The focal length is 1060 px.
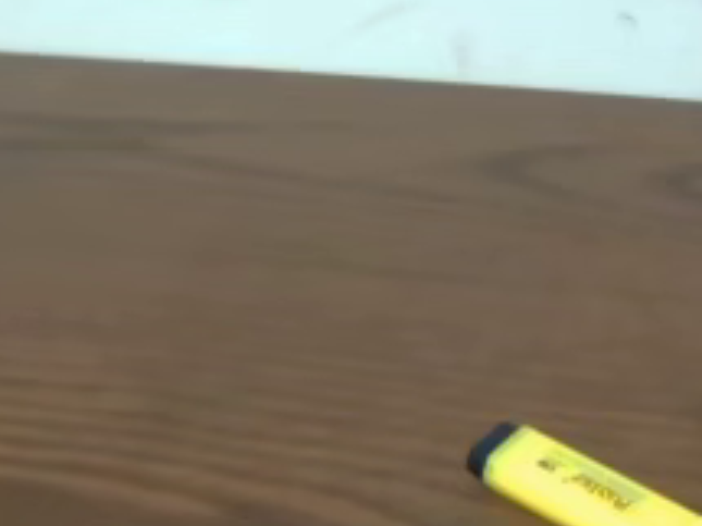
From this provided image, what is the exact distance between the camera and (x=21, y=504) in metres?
0.342

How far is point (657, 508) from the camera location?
12.05 inches

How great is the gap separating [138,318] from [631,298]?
19.8cm

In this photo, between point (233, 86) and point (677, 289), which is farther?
point (233, 86)

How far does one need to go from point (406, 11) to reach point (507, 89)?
0.234 feet

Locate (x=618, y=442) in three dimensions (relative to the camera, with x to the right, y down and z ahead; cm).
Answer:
(9.3, 6.2, 35.6)

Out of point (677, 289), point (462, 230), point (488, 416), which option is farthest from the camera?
point (462, 230)

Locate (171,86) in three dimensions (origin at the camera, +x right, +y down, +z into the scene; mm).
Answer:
(-98, -97, 624)

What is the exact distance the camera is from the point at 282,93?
613 millimetres

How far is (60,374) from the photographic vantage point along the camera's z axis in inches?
15.76

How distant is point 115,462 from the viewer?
0.357 metres

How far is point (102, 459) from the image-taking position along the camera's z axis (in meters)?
0.359

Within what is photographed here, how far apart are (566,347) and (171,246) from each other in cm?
17.9

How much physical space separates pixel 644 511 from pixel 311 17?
0.395 m

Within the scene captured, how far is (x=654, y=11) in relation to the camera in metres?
0.579

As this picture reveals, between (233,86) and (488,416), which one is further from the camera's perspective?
(233,86)

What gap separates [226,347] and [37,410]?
0.072m

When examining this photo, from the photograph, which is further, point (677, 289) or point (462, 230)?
point (462, 230)

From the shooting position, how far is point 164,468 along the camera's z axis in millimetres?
354

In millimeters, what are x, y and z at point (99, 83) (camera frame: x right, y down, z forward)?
(-139, -99, 629)

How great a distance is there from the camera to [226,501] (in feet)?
1.113

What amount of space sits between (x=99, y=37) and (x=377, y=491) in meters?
0.404

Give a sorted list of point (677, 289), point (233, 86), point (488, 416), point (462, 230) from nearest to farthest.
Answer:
point (488, 416) → point (677, 289) → point (462, 230) → point (233, 86)
